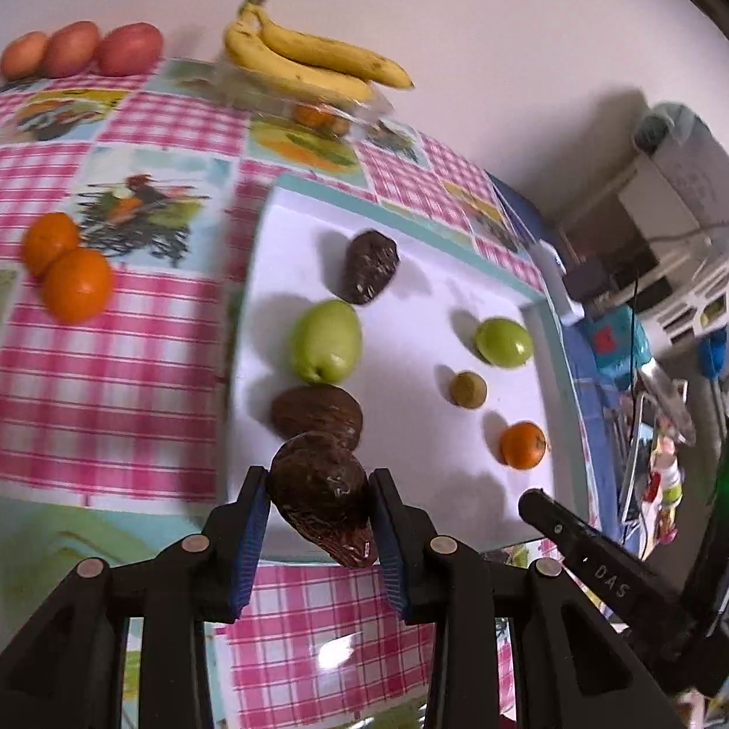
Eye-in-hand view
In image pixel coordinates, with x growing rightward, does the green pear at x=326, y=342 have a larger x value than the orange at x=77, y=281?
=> Yes.
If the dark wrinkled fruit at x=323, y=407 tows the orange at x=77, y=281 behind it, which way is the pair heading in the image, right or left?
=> Right.
